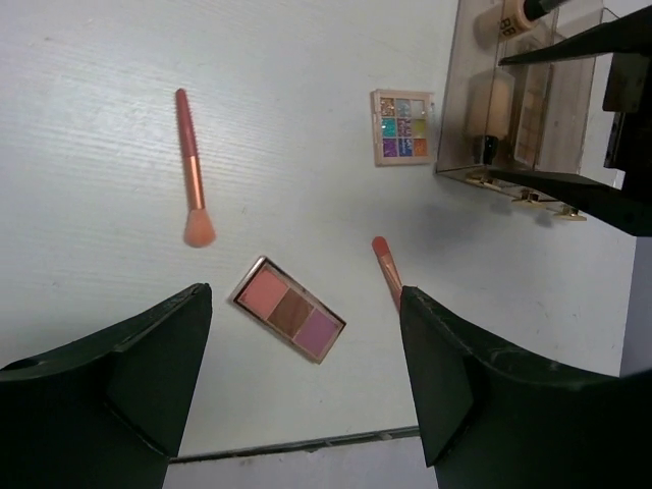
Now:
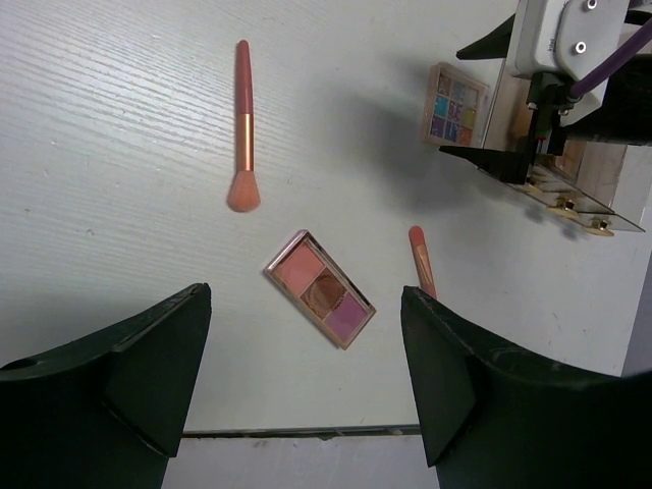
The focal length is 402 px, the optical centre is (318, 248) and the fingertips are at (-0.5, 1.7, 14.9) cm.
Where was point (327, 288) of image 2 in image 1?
[294, 308]
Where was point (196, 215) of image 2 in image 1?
[155, 256]
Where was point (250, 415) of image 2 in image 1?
[232, 435]
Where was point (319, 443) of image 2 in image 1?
[305, 456]
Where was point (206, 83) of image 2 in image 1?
[150, 133]
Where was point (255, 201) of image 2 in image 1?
[210, 235]
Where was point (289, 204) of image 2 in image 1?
[246, 233]
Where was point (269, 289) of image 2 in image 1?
[236, 315]
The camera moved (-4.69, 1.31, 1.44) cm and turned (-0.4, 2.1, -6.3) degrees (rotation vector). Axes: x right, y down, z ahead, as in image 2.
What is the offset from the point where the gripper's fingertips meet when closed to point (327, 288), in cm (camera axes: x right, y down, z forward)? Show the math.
In image 1: (294, 308)
Lens distortion: small
With the camera's turn undone = (294, 308) rotated by (0.4, -2.1, 6.3) degrees = (273, 302)
Shift in x = 273 − 327 = -54 px
Pixels from centre = 273 − 318 = -45 px
Depth = (focal length × move right − pixels from centre × move ahead) ÷ shift = (402 × (-4.69) − (-45) × 1.44) ÷ (-54) = (-1885.38 − (-64.8)) ÷ (-54) = -1820.58 ÷ (-54) = 33.7 cm
Right of the camera = (x − centre x) × depth ÷ focal length = (327 − 318) × 33.7 ÷ 402 = 0.8 cm
Down from the camera = (y − centre y) × depth ÷ focal length = (288 − 248) × 33.7 ÷ 402 = 3.4 cm
Offset = (right, down, depth) − fingertips = (0.8, 3.4, 33.7) − (-0.5, 1.7, 14.9) = (1.3, 1.7, 18.8) cm
Would closing now pinch that exact spot? no
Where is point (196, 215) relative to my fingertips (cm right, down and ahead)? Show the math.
In image 1: (155, 256)
Lens distortion: small
With the camera's turn undone = (155, 256) rotated by (0.4, -2.1, 6.3) degrees = (138, 234)
Shift in x = 138 − 196 = -58 px
Pixels from centre = 138 − 318 = -180 px
Depth = (focal length × move right − pixels from centre × move ahead) ÷ shift = (402 × (-4.69) − (-180) × 1.44) ÷ (-58) = (-1885.38 − (-259.2)) ÷ (-58) = -1626.18 ÷ (-58) = 28.0 cm
Right of the camera = (x − centre x) × depth ÷ focal length = (196 − 318) × 28.0 ÷ 402 = -8.5 cm
Down from the camera = (y − centre y) × depth ÷ focal length = (215 − 248) × 28.0 ÷ 402 = -2.3 cm
Offset = (right, down, depth) − fingertips = (-8.5, -2.3, 28.0) − (-0.5, 1.7, 14.9) = (-8.0, -4.0, 13.1) cm
Would closing now pinch that exact spot? no
